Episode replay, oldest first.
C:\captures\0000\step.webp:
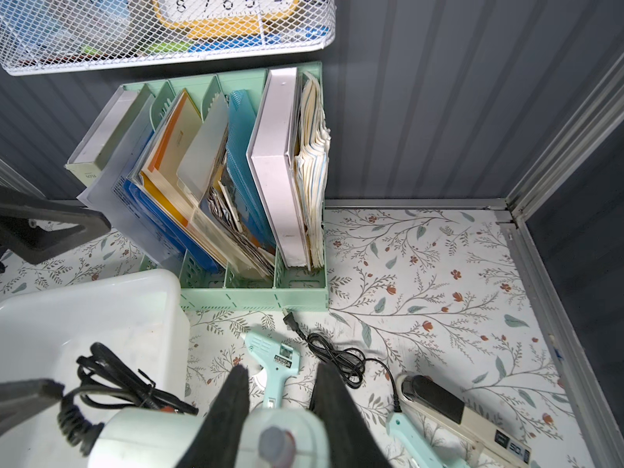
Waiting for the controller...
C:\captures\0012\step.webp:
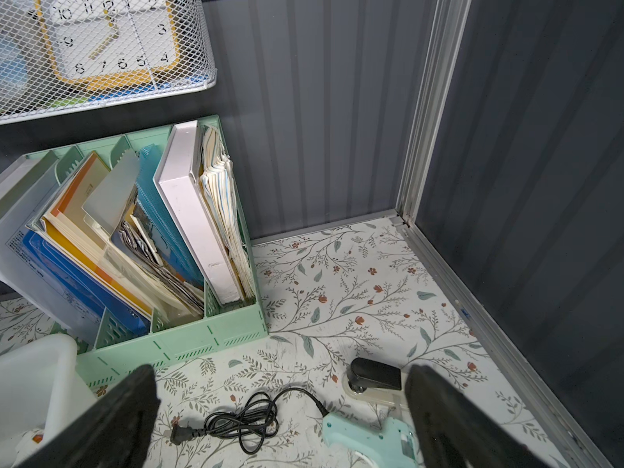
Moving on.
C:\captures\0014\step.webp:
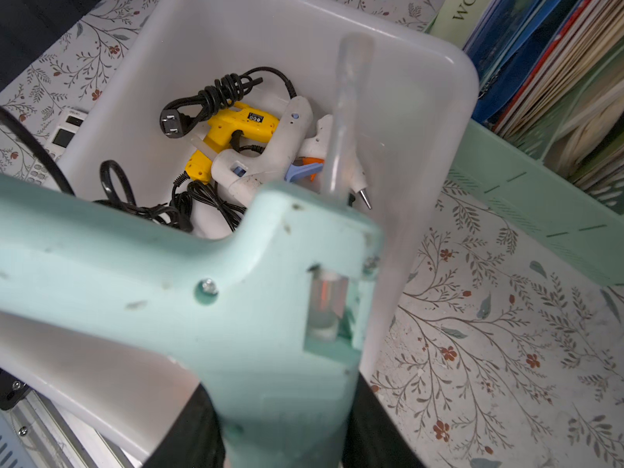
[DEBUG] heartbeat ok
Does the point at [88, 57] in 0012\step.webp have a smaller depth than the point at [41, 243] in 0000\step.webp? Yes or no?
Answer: No.
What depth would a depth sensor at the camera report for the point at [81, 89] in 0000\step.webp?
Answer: 44.2 cm.
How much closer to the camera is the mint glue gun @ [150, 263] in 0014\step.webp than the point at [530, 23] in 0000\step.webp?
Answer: 30.8 cm.
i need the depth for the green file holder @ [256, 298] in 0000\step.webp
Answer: 43.1 cm.
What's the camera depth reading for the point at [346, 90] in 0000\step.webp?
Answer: 42.2 cm.
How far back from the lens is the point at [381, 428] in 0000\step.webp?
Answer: 38.7 cm.
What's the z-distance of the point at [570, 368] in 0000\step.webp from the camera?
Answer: 42.9 cm.
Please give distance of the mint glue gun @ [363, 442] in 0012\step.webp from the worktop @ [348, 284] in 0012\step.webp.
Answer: 24.6 cm.
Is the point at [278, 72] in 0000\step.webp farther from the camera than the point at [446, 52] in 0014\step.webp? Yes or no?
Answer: Yes.
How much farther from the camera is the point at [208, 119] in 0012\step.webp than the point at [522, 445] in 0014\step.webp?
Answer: 14.1 cm.
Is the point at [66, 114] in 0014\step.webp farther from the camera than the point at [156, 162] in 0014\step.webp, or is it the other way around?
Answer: The point at [66, 114] in 0014\step.webp.
